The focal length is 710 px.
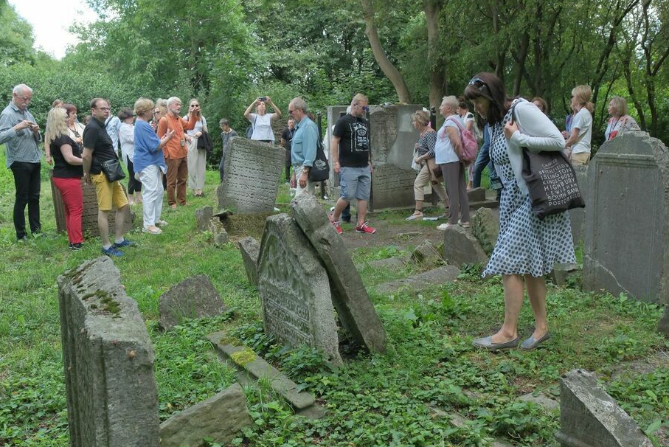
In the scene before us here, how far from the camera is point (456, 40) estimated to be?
16.4m

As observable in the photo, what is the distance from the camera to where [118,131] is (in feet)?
43.6

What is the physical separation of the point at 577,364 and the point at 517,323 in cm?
61

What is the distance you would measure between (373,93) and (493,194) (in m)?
16.4

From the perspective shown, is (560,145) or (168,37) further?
(168,37)

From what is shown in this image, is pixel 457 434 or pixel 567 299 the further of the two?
pixel 567 299

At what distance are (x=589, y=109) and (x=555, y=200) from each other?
223 inches

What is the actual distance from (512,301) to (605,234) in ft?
5.90

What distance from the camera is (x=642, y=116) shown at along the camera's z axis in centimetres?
2069

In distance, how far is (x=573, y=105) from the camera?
9.83 m

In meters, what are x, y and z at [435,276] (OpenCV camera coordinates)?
(1.05, 0.56, 7.39)

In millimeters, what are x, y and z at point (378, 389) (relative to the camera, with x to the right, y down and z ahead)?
(283, 1063, 4503)

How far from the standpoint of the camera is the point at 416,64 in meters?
19.9

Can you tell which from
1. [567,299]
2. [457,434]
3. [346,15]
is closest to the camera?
[457,434]

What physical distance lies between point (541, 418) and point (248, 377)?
194cm

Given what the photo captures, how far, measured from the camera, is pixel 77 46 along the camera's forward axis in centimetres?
4675

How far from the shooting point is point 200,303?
20.9 ft

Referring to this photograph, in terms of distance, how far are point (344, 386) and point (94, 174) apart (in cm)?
579

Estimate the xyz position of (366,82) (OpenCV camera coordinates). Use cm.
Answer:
(135, -588, 3003)

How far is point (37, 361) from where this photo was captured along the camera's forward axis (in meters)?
5.40

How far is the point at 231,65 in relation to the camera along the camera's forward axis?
28.4m

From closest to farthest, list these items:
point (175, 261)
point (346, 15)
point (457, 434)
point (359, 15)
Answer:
point (457, 434), point (175, 261), point (359, 15), point (346, 15)

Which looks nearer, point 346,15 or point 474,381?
point 474,381
